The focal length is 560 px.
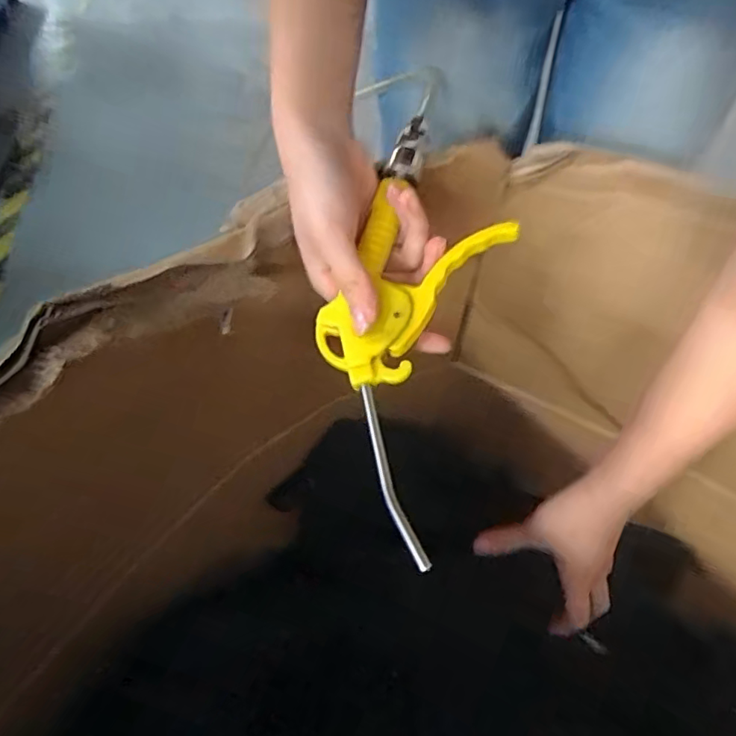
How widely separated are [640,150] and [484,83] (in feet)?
0.42

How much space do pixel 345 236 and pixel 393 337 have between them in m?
0.06

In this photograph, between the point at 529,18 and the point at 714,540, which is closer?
the point at 529,18

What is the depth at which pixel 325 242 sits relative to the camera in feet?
0.95

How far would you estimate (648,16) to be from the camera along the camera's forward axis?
0.39 meters

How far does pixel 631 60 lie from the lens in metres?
0.40

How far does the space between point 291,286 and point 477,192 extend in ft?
0.50

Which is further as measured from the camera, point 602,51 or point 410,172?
point 602,51

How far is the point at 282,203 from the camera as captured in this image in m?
0.35

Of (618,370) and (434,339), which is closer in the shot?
(434,339)

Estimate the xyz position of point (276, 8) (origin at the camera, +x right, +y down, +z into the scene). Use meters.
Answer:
(-0.051, -0.201, 0.307)

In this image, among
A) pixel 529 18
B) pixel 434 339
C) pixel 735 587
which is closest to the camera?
pixel 434 339

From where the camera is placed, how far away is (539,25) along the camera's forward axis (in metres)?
0.41

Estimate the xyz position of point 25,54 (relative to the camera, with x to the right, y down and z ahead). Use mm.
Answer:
(-1270, -1161, 2034)

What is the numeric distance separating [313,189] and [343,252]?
0.130 feet

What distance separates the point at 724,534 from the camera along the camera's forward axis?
53.9 centimetres

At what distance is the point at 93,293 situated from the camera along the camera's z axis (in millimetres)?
257

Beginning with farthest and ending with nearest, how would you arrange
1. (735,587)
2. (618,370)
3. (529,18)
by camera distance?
(735,587)
(618,370)
(529,18)

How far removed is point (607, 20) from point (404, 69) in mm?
150

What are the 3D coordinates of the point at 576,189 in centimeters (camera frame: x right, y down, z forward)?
(14.8, -12.7, 39.7)

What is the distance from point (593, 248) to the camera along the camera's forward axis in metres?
0.43

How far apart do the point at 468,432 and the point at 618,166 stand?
33.7cm

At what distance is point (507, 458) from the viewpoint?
2.029 feet
